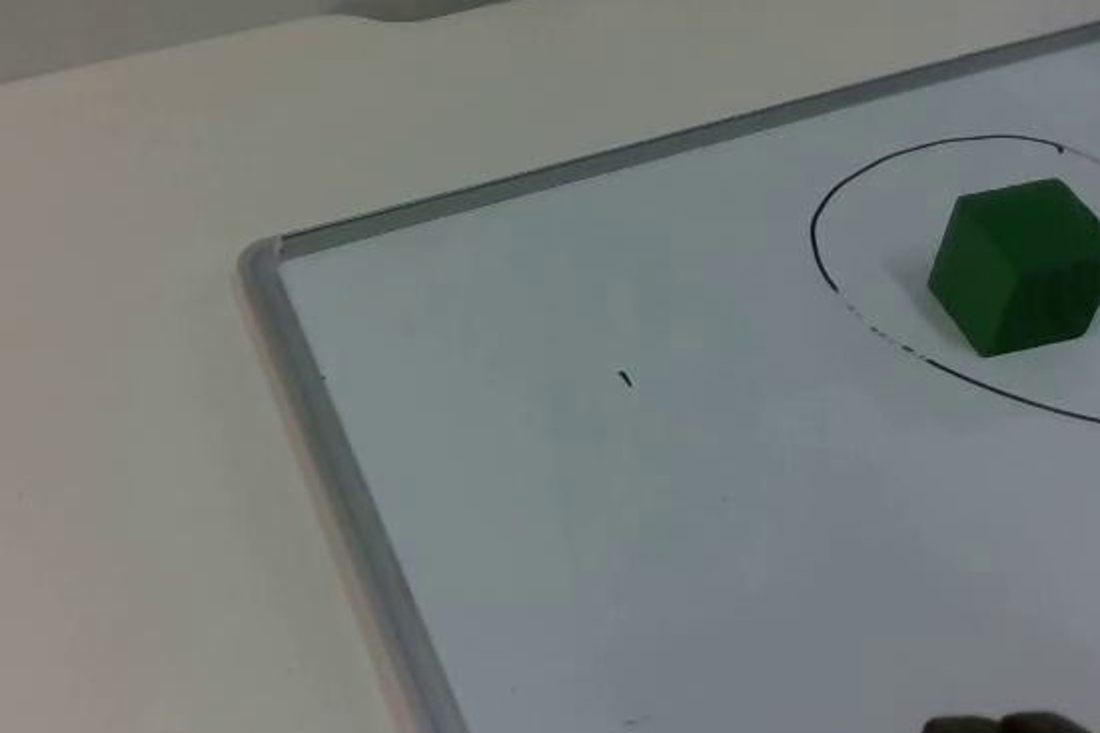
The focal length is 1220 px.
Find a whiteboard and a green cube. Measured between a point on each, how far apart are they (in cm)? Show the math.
Whiteboard: at (671, 566), depth ≈ 46.0 cm
Green cube: at (1025, 264), depth ≈ 49.3 cm
Gap across the image ≈ 18.7 cm
Depth gap = 49.3 − 46.0 = 3.3 cm
Straight-line distance = √(gap across the image² + depth gap²) = √(18.7² + 3.3²) = 19.0 cm
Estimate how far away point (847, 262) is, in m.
0.571
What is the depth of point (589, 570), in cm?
46.0
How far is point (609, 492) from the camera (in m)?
0.485
